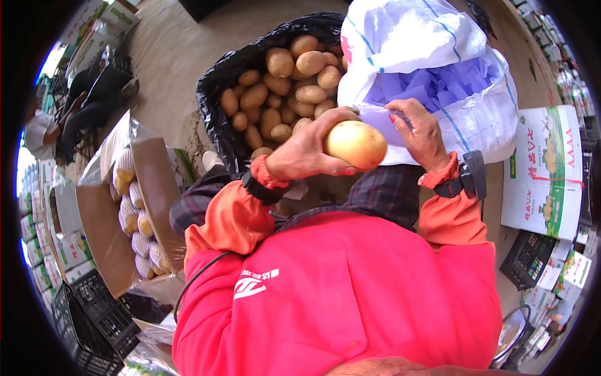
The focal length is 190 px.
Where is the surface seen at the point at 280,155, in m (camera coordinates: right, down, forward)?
(-0.040, -0.042, 0.241)

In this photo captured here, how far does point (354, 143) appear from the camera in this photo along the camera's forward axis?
0.704 feet

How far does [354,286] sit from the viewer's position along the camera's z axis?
0.17m

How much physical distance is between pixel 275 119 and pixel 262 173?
433 mm

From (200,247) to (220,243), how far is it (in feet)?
0.12

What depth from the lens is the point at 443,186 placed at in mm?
235

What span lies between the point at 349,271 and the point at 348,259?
1.6 centimetres

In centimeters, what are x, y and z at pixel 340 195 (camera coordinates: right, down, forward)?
(10.7, 2.7, 71.8)

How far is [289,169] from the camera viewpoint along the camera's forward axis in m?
0.24

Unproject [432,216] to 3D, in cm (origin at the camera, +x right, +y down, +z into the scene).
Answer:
(19.5, 4.5, 26.3)

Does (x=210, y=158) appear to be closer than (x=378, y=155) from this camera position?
No

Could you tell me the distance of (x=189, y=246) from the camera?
0.770ft

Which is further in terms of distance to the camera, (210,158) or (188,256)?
(210,158)

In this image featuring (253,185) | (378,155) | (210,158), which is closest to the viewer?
(378,155)

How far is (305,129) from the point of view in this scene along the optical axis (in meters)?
0.23

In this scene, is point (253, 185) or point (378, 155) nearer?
point (378, 155)

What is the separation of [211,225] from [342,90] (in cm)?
30.0

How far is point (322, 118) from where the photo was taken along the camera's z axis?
0.23 metres

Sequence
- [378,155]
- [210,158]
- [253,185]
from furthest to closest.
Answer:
1. [210,158]
2. [253,185]
3. [378,155]

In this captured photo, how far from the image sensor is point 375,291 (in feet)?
0.54

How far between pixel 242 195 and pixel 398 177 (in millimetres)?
332

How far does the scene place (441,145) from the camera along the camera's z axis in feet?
0.73

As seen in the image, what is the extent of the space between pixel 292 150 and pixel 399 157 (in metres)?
0.26
